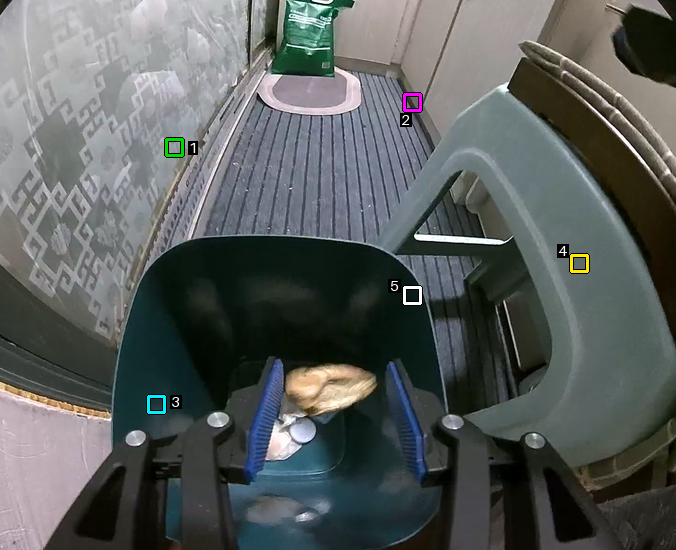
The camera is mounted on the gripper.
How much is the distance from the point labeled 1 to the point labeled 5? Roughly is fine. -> That's roughly 44 centimeters.
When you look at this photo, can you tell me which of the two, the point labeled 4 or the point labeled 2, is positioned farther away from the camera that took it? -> The point labeled 2 is more distant.
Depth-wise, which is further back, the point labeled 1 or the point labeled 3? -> Farther: the point labeled 1
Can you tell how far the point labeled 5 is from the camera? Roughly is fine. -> Maybe 22 centimeters.
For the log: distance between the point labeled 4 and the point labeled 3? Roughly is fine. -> ~31 centimeters
